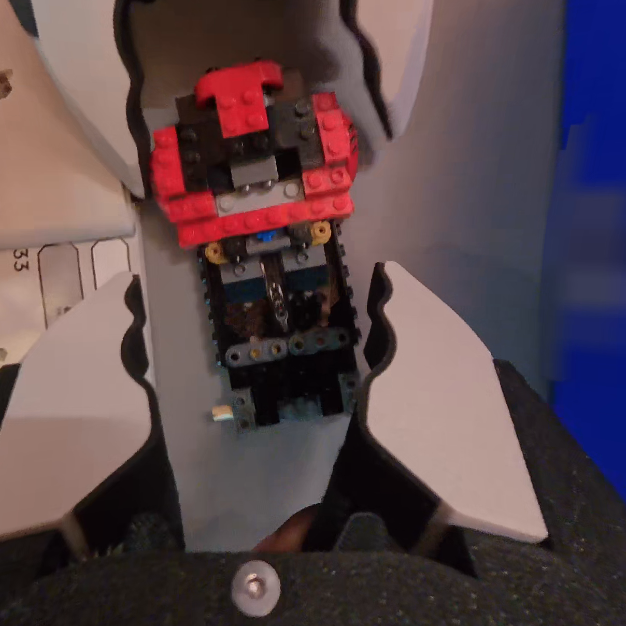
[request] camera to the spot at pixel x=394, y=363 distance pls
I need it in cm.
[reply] 9.1
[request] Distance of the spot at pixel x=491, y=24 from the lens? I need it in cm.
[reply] 16.7
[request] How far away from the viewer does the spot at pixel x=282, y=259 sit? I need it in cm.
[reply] 15.4
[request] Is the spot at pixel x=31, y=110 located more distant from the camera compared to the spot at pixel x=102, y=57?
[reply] Yes.
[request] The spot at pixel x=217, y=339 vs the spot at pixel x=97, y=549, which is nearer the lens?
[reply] spot at pixel x=97, y=549
